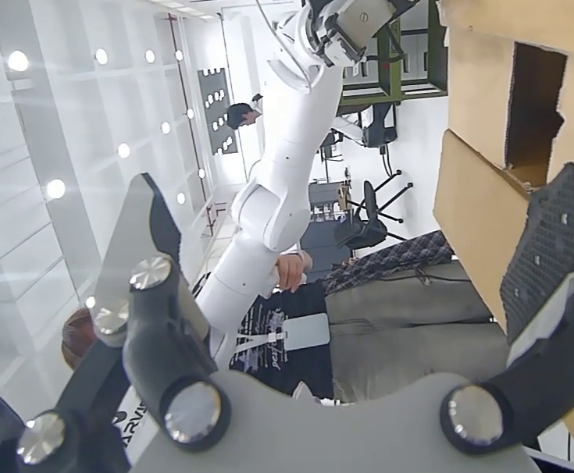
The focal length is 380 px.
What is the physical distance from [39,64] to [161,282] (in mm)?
5458

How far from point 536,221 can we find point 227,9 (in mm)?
7006

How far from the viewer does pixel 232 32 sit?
19.721ft

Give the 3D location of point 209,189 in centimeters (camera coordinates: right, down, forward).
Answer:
(-145.4, -85.2, 708.5)

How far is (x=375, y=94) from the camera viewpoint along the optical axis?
188.6 cm

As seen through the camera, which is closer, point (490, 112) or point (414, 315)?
point (490, 112)

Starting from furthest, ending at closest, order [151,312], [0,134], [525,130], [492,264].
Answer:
1. [0,134]
2. [492,264]
3. [525,130]
4. [151,312]

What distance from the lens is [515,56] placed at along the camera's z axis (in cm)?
23.0

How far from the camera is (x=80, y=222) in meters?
5.017

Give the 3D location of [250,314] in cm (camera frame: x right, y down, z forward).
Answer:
(-10.0, 20.2, 107.3)

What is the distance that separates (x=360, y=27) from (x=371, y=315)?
0.763 metres

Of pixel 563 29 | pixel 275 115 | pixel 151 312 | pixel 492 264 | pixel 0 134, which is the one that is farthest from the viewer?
pixel 0 134

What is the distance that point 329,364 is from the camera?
3.177 feet

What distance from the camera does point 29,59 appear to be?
14.126 feet

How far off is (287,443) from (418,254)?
0.994 metres

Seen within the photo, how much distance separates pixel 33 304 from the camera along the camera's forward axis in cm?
471.9

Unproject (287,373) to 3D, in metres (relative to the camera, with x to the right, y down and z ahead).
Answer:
(-0.002, 0.330, 0.995)

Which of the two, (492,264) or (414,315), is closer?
(492,264)

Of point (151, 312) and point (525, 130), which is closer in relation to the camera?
point (151, 312)

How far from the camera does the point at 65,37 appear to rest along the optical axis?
460.3 cm

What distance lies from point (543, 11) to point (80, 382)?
0.853 ft

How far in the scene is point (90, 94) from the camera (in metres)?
5.027

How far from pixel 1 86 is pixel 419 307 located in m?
4.973
